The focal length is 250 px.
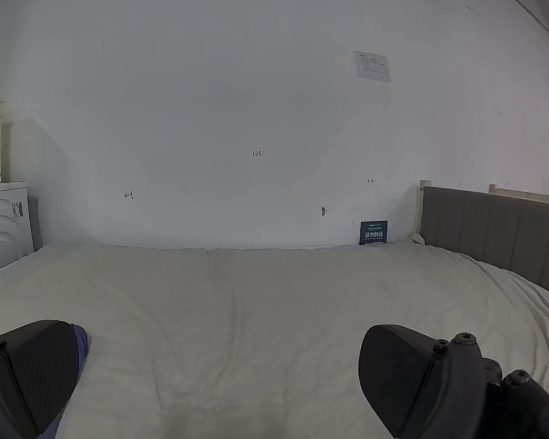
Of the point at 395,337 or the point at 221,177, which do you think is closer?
the point at 395,337

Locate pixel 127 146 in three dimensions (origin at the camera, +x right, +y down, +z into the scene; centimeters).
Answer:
(-71.8, -35.9, 106.4)

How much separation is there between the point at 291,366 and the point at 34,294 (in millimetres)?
742

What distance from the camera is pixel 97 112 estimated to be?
39.27 inches

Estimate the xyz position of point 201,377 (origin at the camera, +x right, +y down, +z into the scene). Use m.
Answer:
(-0.117, 0.293, 0.393)

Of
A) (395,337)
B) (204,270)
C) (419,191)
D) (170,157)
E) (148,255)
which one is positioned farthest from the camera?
(419,191)

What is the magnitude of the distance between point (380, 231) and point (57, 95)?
199.0 centimetres

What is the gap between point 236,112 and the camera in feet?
3.704

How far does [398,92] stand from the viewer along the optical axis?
125.0 cm

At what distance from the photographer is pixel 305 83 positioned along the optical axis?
115.8 centimetres

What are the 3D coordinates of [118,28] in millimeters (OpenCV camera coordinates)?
(-794, -1046, 917)

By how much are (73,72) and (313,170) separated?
1435mm

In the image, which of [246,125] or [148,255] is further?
[246,125]

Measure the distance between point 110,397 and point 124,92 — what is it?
4.221ft

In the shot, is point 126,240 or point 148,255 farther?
point 126,240

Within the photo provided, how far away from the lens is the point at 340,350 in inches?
19.70

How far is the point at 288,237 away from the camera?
4.194 ft

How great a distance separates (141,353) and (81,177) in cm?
108.9

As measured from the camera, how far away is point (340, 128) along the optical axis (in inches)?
48.39

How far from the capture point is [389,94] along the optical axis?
4.077ft

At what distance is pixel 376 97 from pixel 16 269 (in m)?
1.881

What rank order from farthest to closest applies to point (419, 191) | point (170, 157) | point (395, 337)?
point (419, 191) → point (170, 157) → point (395, 337)

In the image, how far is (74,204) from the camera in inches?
41.80
